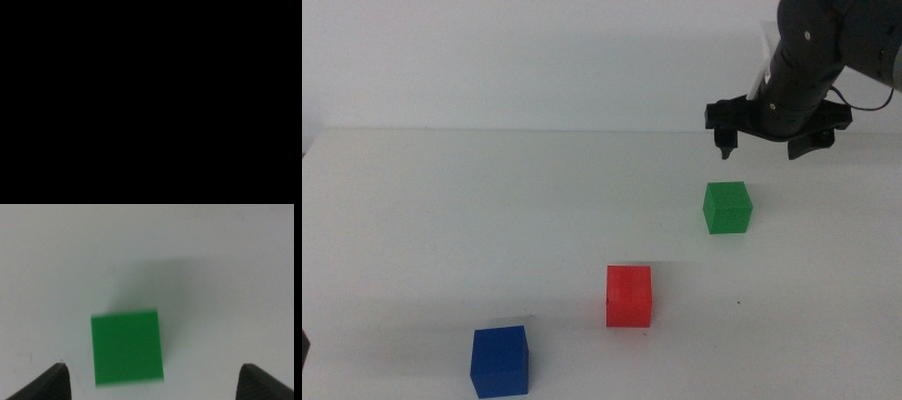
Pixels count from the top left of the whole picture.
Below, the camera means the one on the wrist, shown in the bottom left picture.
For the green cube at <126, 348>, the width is 4.7 centimeters.
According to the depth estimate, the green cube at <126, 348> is 19.0 centimeters from the camera.
